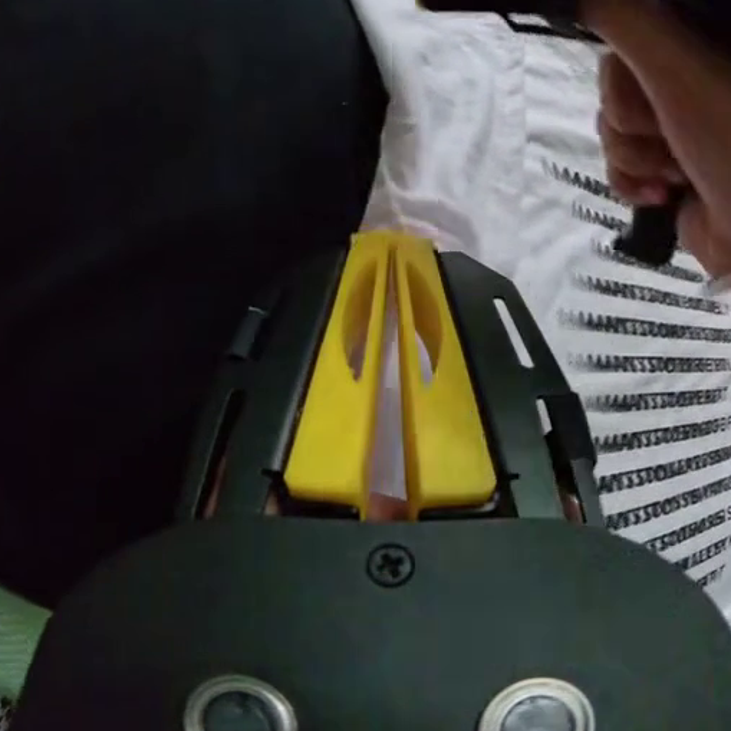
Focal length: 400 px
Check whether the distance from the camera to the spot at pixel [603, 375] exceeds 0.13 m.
yes
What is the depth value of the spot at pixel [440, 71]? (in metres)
0.25 m
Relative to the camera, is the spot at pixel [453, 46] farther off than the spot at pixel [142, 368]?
yes
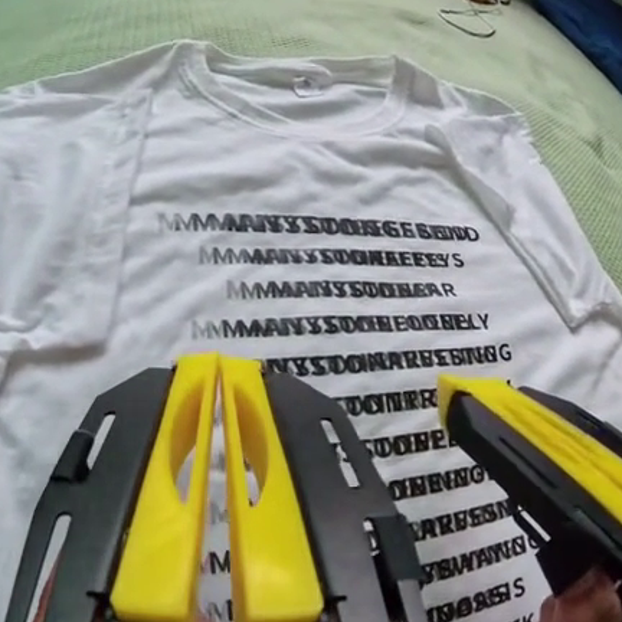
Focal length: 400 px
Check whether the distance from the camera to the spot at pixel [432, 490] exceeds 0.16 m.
yes
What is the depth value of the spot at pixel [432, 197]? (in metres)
0.42 m
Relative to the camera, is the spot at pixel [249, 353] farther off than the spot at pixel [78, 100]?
no
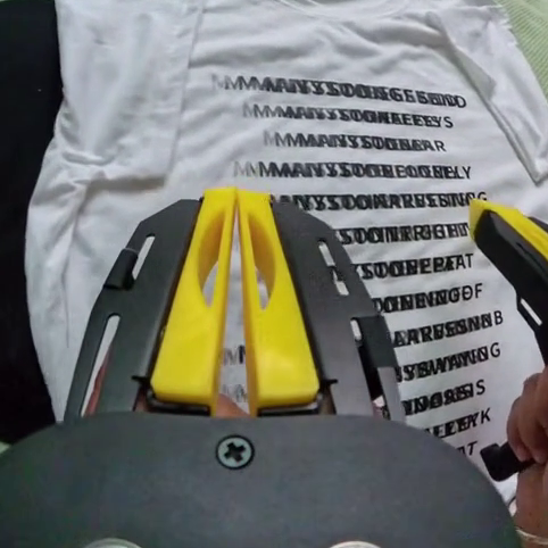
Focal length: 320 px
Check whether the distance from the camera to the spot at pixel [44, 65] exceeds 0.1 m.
yes
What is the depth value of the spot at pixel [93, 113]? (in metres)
0.24 m
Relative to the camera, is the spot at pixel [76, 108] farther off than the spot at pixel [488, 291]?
no
